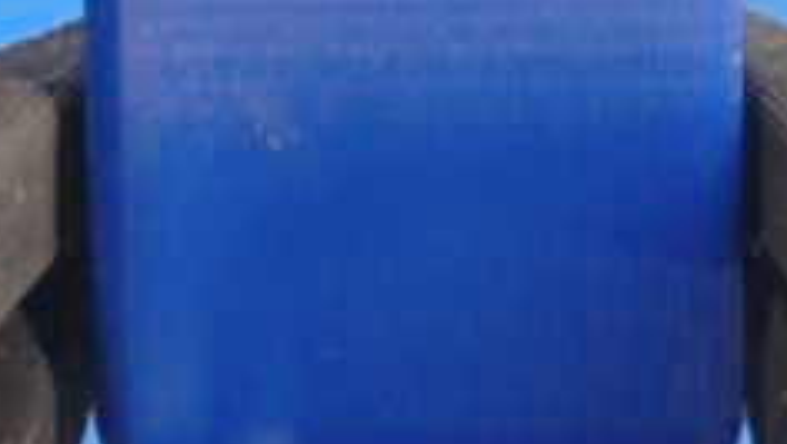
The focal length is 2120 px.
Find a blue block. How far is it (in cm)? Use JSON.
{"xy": [418, 158], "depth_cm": 13.2}
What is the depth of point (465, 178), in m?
0.13
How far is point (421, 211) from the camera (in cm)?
13.2
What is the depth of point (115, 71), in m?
0.13
